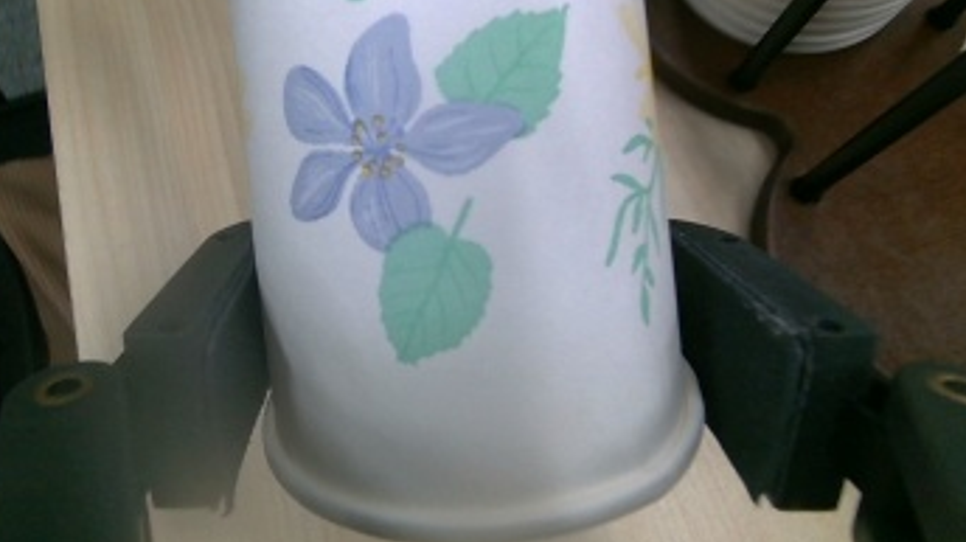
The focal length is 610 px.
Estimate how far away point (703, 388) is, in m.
0.080
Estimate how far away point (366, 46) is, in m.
0.054
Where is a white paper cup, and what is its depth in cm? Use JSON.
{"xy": [487, 417], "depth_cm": 5.8}
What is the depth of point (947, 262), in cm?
16.1
